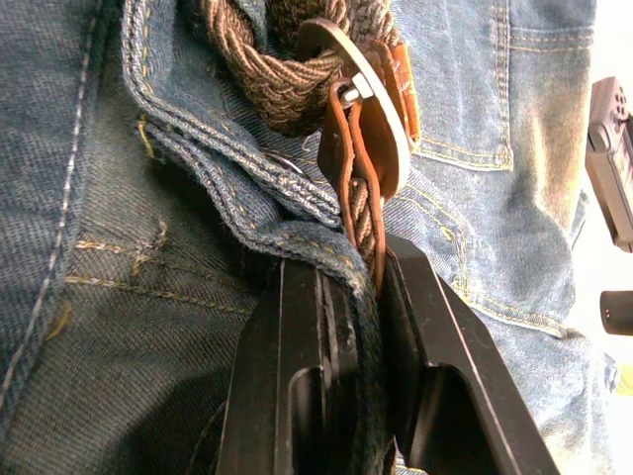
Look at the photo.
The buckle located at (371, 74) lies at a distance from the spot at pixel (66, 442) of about 9.0 cm.
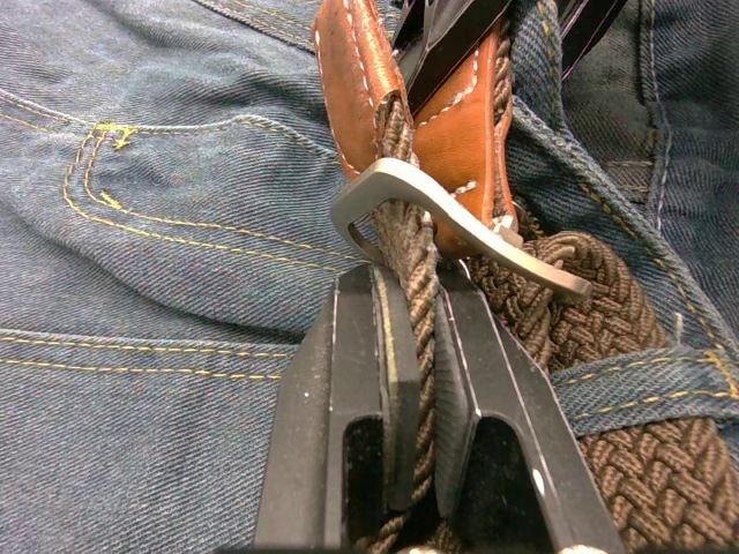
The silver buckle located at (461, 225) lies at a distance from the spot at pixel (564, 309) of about 2.9 cm.
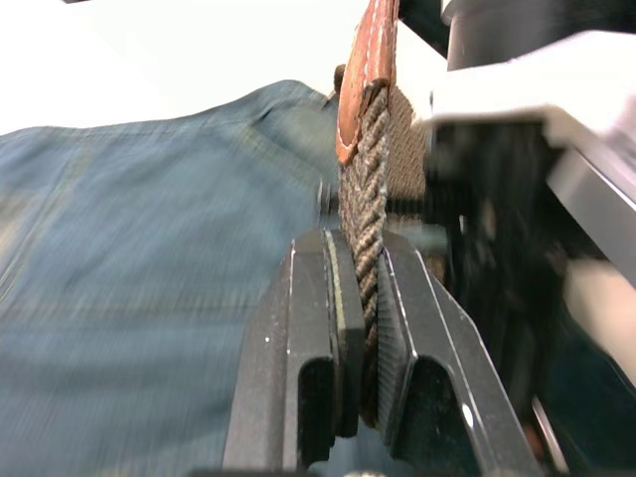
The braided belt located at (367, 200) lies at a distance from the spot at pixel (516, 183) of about 4.2 cm.
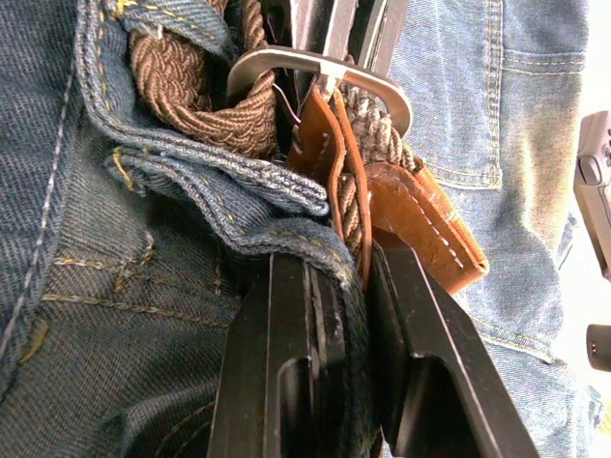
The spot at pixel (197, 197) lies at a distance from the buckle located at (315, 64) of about 3.7 cm.
